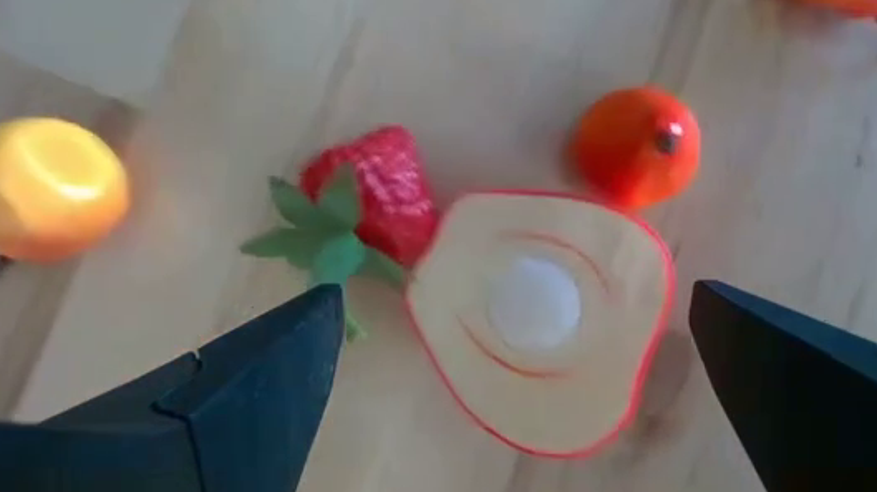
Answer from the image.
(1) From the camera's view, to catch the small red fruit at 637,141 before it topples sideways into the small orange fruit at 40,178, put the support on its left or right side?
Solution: left
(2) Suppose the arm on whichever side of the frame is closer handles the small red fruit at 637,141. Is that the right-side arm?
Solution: yes
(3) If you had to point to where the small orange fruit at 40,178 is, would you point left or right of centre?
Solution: left
